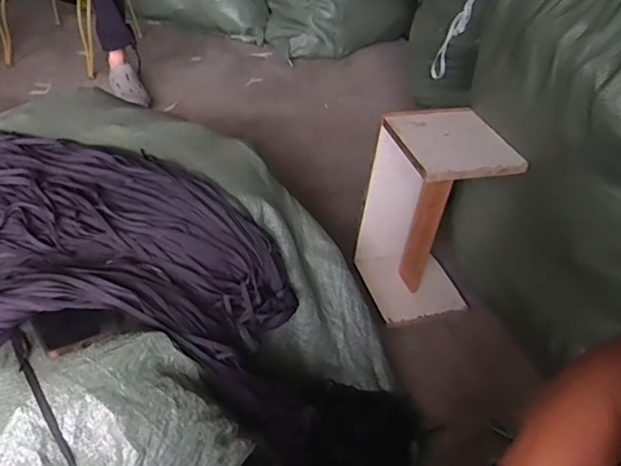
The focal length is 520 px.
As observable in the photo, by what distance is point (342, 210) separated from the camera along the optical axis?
1484 mm

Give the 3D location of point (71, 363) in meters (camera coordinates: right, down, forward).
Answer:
(-0.263, 0.144, 0.568)

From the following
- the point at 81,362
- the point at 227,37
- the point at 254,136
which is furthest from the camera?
the point at 227,37

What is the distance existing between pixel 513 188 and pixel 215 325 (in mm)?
657

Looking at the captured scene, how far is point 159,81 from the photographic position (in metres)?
2.021

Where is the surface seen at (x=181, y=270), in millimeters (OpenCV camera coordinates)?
(-185, 54, 741)

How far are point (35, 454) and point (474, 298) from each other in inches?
37.79

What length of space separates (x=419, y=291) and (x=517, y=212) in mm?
323

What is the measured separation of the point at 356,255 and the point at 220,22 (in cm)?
155.8

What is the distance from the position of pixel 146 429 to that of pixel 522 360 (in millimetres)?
795

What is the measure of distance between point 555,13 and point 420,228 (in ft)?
1.641

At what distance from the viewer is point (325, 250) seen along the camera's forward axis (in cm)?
103.1

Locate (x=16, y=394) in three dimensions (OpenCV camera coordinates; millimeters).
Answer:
(-308, 169, 541)

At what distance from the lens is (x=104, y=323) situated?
639 millimetres

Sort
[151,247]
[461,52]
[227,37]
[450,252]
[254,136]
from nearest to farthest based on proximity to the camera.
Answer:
[151,247] → [450,252] → [461,52] → [254,136] → [227,37]

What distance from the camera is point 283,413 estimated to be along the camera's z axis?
2.493 ft

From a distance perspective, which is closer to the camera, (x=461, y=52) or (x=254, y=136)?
(x=461, y=52)

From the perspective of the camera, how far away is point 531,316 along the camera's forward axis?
102.2cm

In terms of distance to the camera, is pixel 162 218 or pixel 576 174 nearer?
pixel 162 218

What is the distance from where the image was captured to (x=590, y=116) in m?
0.808

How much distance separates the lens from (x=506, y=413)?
1.004 meters

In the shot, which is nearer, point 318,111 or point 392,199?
point 392,199

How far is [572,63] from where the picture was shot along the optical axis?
825mm
